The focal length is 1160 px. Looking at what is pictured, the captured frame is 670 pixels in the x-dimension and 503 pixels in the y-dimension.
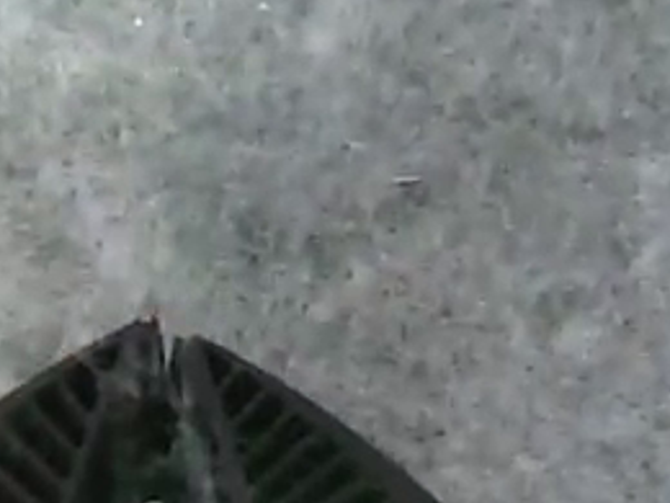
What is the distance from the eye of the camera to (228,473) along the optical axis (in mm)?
108

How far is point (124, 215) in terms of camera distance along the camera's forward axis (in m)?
0.14

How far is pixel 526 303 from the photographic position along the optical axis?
14.6cm

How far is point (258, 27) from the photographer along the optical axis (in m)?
0.14

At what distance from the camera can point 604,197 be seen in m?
0.14

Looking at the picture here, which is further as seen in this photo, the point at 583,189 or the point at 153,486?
the point at 583,189

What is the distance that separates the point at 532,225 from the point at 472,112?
0.62 inches

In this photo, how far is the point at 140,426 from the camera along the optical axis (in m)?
0.12

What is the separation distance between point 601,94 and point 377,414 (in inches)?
1.88

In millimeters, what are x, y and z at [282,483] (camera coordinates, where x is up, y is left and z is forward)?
(-21, 5, 107)

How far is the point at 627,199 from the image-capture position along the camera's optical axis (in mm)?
146

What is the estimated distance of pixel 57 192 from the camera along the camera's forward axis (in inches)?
5.31

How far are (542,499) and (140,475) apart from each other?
0.06 metres

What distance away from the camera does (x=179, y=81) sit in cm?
13.6

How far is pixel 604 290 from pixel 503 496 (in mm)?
29

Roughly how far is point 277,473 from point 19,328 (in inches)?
1.72

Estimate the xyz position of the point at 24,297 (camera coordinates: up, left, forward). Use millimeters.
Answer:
(-6, 37, 136)

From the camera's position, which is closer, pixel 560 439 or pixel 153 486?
pixel 153 486

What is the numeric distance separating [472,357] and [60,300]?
51 mm

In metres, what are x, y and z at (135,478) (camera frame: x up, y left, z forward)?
(-0.023, 0.020, 0.118)
